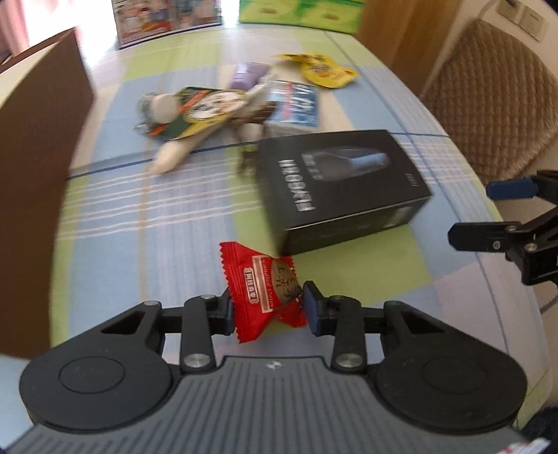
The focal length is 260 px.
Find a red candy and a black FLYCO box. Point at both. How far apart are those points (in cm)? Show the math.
Red candy: at (264, 287), depth ~ 12.0 cm
Black FLYCO box: at (330, 188), depth ~ 16.9 cm
Offset across the image ~ 6.8 cm
Depth offset = 16.9 - 12.0 = 4.9 cm
Total distance = sqrt(offset across the image**2 + depth offset**2) = sqrt(6.8**2 + 4.9**2) = 8.4 cm
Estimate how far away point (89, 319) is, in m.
0.14
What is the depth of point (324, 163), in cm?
17.9
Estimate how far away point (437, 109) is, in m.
0.66
